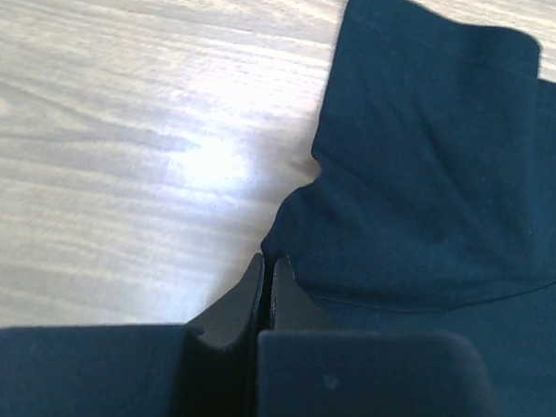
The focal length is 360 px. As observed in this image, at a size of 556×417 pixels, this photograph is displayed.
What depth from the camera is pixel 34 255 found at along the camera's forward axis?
0.207 m

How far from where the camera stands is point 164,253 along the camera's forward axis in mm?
207

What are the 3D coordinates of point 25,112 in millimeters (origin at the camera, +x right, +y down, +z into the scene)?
(-135, -51, 198)

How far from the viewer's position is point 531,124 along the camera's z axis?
19.1cm

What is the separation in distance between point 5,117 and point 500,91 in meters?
0.266

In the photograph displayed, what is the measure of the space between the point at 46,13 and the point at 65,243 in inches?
4.80

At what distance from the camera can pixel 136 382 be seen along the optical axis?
0.031 meters

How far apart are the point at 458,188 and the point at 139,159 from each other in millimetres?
176

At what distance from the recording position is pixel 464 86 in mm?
194

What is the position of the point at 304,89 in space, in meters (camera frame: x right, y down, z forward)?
(0.014, -0.064, 0.197)

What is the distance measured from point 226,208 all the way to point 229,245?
2.1 centimetres

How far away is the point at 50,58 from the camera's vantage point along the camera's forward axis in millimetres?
195

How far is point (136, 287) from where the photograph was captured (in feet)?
0.688

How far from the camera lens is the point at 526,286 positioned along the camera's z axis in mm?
206

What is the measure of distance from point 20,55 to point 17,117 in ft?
0.106

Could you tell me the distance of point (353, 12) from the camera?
191 millimetres

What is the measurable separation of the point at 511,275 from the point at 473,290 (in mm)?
23

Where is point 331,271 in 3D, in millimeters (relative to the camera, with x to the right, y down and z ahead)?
(30, 35, 201)
